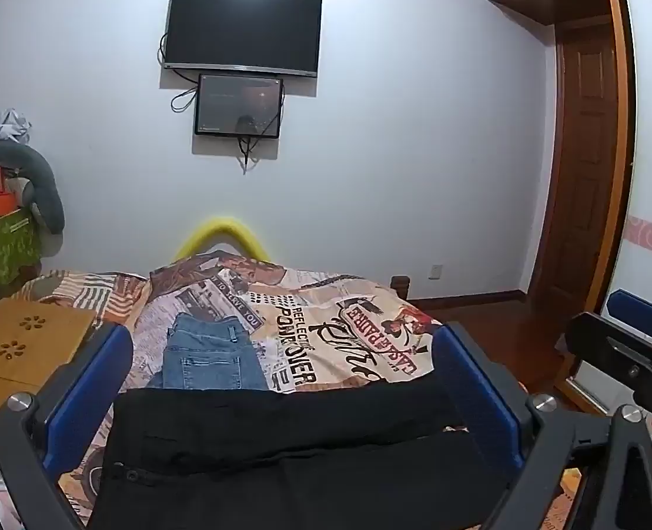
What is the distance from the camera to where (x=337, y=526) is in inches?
12.87

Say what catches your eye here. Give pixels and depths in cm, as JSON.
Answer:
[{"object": "wooden lap desk", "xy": [10, 356], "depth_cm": 56.4}, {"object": "TV", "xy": [243, 29], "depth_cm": 136.7}, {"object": "bed", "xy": [340, 332], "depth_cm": 87.3}]

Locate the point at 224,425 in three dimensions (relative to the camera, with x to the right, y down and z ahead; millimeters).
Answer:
(-142, 243, 488)

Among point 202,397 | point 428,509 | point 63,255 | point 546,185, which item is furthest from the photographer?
point 546,185

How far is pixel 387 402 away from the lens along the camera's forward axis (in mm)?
561

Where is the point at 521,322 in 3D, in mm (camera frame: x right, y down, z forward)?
(1311, 412, 2161)

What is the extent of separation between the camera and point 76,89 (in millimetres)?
1284

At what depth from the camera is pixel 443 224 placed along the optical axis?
210.2cm

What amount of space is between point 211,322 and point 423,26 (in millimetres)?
1855

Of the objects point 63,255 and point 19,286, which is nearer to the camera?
point 19,286

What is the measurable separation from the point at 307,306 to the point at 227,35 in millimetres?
1269

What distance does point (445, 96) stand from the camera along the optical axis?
182.5 centimetres

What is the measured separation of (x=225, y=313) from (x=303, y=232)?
3.382 feet

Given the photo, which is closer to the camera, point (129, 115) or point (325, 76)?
point (129, 115)

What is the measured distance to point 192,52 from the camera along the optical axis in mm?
1343

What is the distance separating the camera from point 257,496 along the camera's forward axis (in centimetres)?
36.4

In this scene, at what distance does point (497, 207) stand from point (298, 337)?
6.135 ft

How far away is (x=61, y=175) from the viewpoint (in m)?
1.399
